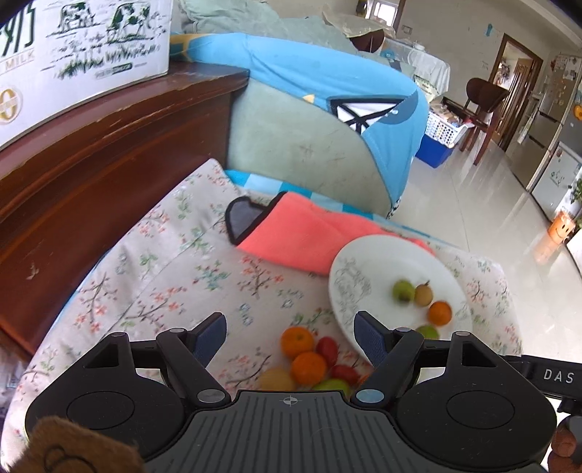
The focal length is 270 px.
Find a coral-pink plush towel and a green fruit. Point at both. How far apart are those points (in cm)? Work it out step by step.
Coral-pink plush towel: at (295, 234), depth: about 33.0 cm
Green fruit: at (403, 291), depth: about 30.2 cm
Difference across the image: about 14.5 cm
Depth difference = 33.0 - 30.2 = 2.8 cm
Distance = sqrt(difference across the image^2 + depth difference^2) = sqrt(14.5^2 + 2.8^2) = 14.8 cm
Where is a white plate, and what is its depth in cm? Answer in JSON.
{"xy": [366, 268], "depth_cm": 32.9}
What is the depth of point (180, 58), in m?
0.375
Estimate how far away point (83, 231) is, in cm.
21.1
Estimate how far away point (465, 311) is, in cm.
30.5
